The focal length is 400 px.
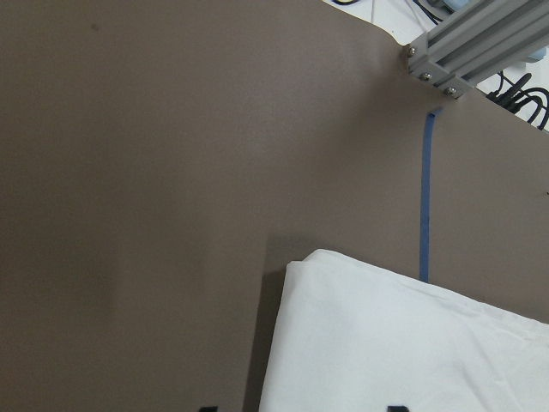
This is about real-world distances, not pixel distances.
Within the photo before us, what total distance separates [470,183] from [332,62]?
17.3 cm

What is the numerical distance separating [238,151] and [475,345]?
0.807ft

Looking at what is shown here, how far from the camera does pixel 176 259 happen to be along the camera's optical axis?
0.756ft

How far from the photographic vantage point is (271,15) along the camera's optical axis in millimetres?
309

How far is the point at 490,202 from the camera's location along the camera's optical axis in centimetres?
38.1

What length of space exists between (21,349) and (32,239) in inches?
2.07

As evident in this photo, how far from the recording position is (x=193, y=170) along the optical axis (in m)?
0.249

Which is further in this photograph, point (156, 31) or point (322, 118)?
point (322, 118)

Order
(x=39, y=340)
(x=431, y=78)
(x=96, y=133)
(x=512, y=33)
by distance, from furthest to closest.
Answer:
(x=431, y=78) > (x=512, y=33) > (x=96, y=133) > (x=39, y=340)

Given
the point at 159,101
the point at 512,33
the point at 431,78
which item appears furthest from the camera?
the point at 431,78

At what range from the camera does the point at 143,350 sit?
0.211m

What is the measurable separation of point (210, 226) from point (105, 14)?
146 mm

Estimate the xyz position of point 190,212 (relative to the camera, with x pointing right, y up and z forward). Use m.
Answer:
(-0.051, -0.002, 0.241)

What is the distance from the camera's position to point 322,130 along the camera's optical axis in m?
0.305

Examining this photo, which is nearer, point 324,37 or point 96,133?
point 96,133

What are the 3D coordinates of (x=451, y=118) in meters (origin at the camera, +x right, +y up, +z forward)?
(0.170, 0.087, 0.384)

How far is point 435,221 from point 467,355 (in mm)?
110

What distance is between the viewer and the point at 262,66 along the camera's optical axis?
0.293 m

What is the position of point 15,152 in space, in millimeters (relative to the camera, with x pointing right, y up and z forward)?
(-134, 29, 205)

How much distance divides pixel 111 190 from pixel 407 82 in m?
0.277

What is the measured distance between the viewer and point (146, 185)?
0.763 feet

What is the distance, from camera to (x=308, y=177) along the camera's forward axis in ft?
0.946

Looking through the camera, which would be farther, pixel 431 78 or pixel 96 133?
pixel 431 78
